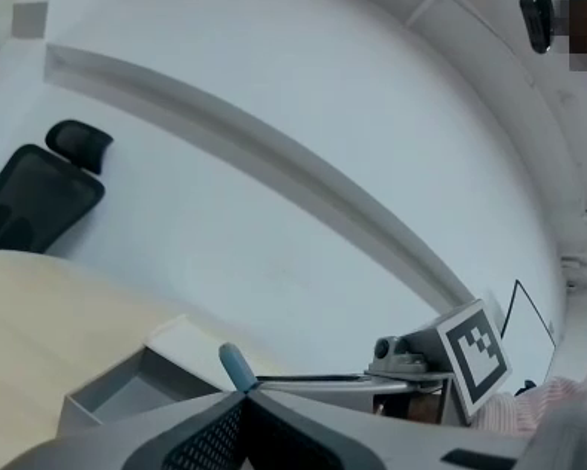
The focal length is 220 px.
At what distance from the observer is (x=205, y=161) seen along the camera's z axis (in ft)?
2.99

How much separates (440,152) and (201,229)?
1.30 metres

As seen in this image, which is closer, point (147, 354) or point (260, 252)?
point (147, 354)

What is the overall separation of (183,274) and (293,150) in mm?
674

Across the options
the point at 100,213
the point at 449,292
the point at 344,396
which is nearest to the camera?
the point at 344,396

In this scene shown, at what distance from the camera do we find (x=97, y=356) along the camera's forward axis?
0.20 m

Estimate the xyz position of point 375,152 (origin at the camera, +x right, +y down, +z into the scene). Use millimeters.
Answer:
(363, -367, 992)

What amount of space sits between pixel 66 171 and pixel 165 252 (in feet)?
1.90

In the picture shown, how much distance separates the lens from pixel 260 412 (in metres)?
0.08

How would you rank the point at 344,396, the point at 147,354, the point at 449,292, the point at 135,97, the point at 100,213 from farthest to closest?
the point at 449,292 > the point at 135,97 > the point at 100,213 > the point at 147,354 > the point at 344,396

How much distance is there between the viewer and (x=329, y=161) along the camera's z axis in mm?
901

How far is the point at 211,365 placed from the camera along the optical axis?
24.0cm

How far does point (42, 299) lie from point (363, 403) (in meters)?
0.45

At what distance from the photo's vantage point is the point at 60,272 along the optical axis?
1.089 feet

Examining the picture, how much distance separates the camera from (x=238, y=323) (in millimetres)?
848

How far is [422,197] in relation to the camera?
3.450 ft

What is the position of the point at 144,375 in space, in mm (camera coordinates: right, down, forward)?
(-178, 168, 199)

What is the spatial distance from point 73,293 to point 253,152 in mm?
866

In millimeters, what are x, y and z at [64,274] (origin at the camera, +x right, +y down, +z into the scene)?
(-511, 67, 342)

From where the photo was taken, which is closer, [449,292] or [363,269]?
[363,269]

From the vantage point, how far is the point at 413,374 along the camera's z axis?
127mm

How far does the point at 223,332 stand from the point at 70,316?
20.01 inches

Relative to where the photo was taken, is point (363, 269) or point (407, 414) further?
point (363, 269)
